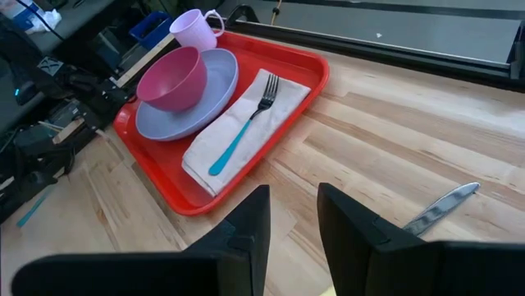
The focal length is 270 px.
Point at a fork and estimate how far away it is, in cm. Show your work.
Location: (272, 83)
Edge pixels: (216, 174), (278, 77)
Size in the image = √((278 - 216)² + (174 - 77)²) = 115 px
Real size ≈ 20.2 cm
Depth = focal length · real size / size in the image = 270 · 20.2 / 115 = 47.4 cm
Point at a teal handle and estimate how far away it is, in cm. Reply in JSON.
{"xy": [216, 168], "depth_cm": 42.6}
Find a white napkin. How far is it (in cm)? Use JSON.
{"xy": [214, 139], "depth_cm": 46.3}
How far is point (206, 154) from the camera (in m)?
0.45
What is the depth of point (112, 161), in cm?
57.7
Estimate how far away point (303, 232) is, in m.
0.33
